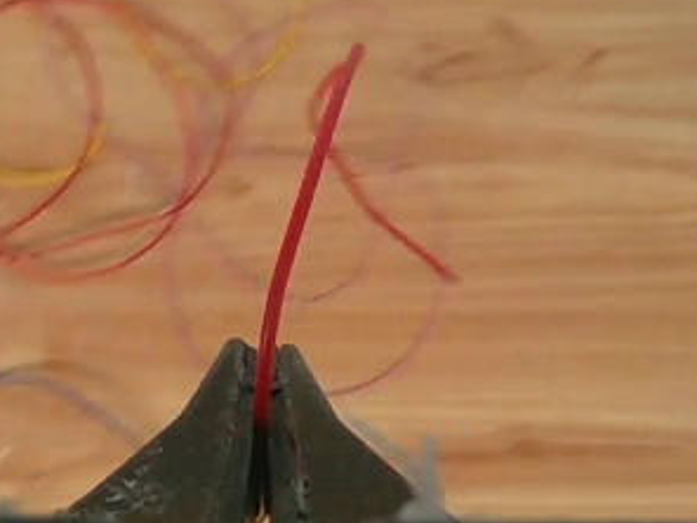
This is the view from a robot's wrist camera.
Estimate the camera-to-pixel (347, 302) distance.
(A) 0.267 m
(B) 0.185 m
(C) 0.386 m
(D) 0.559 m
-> C
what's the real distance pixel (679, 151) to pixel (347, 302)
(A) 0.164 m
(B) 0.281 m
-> A
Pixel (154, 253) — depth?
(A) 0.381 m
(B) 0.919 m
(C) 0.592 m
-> A
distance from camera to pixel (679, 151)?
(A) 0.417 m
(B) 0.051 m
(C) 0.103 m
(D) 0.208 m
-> A
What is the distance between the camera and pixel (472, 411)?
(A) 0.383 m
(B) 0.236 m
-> A
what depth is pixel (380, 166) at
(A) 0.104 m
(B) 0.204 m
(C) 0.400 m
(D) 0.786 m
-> C
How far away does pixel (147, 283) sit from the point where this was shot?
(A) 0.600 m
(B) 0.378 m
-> B
